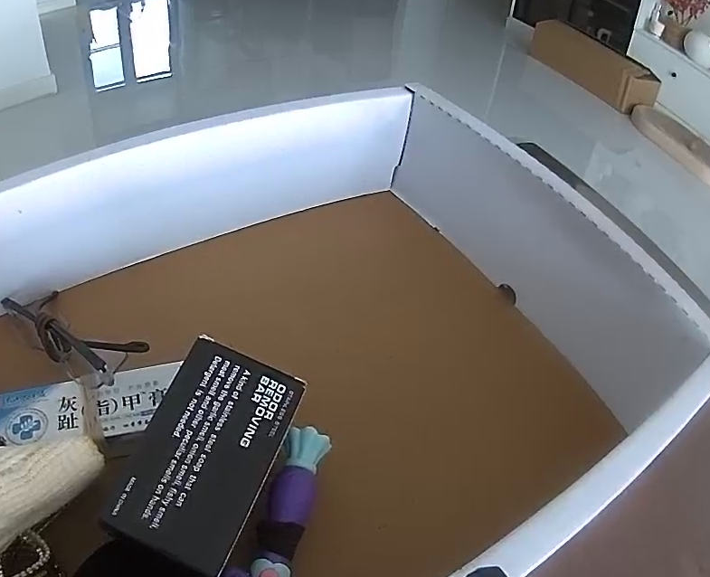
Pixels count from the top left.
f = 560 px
(1) If you measured straight from the spot at 241,33 to the spot at 621,46 with a ruler, what would you get (cm)? Format: JSON
Solution: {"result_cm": 197.1}
(2) Report the depth difference of the spot at 334,202 with respect to the spot at 371,317. Use cm. Format: JSON
Solution: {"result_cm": 8.5}
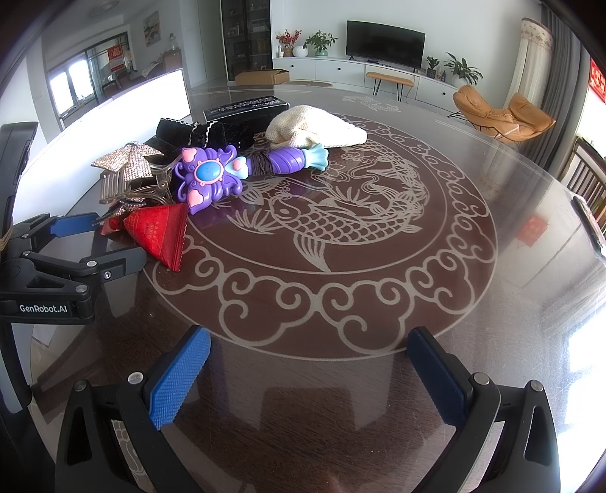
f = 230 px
(3) If you measured straight from the spot at 133,124 to the spot at 242,260 with a ruler, what would you get (cm)? Format: JSON
Solution: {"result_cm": 32.2}
(4) Report the depth difference of the spot at 133,124 with respect to the spot at 412,361. Use cm. Format: JSON
Solution: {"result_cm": 13.7}
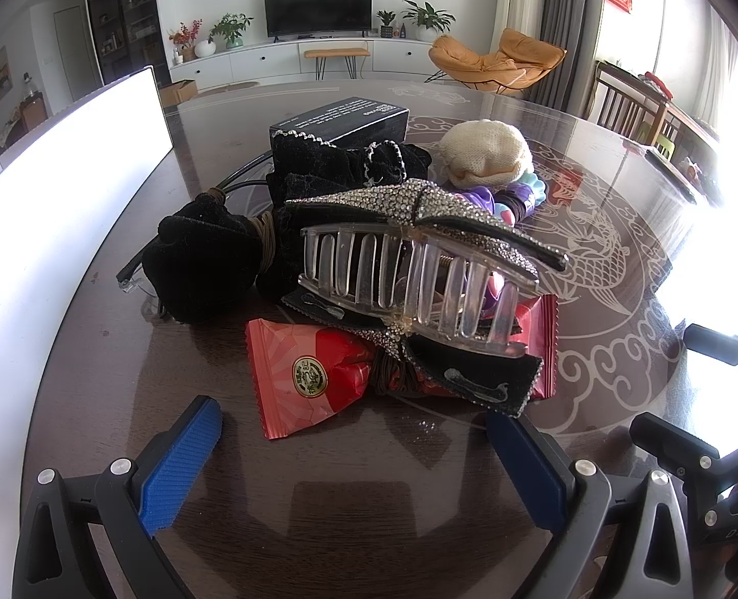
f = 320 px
(5) If you measured straight from the spot at 224,339 to the spot at 239,286 with a ruler, what would you get (cm)? Format: JSON
Solution: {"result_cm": 2.8}
(6) Report the depth difference of the spot at 224,339 with respect to the spot at 346,539. Use cm. Format: JSON
Solution: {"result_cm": 4.4}
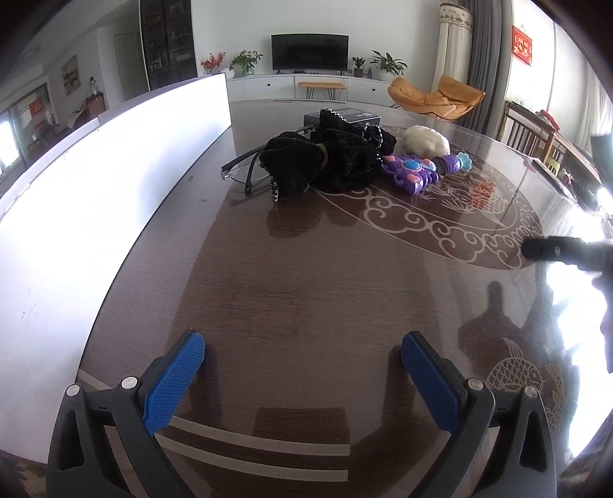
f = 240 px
(7) If you measured straight from the spot at 336,118 to the spot at 234,307 with a ruler, what would you get (cm)? Format: JSON
Solution: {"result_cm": 18.1}
(8) Report the depth difference of the spot at 336,118 with respect to the spot at 234,307. Use cm. Format: JSON
Solution: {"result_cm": 5.9}
